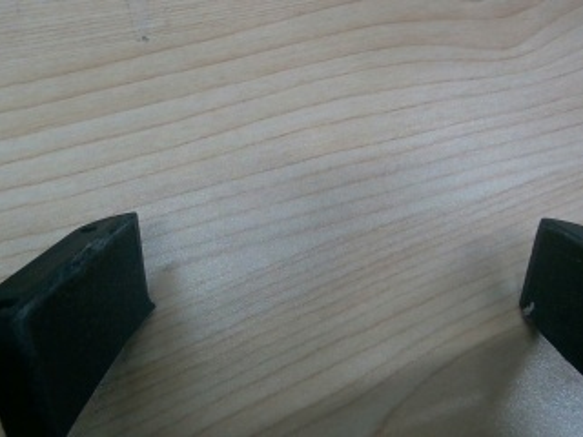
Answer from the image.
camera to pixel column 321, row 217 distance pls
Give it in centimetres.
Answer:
10.8 cm
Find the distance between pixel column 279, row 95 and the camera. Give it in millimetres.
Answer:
126 mm
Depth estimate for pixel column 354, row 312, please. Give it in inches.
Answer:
3.8 in
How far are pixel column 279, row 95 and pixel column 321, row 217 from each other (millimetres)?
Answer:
44 mm
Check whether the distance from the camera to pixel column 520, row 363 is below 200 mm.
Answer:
yes
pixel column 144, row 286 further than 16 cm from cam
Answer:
no
